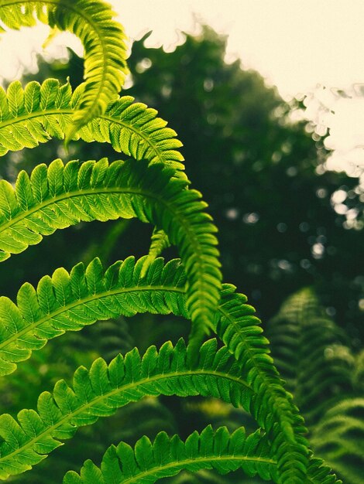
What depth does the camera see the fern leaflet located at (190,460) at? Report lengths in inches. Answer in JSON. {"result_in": 9.7}
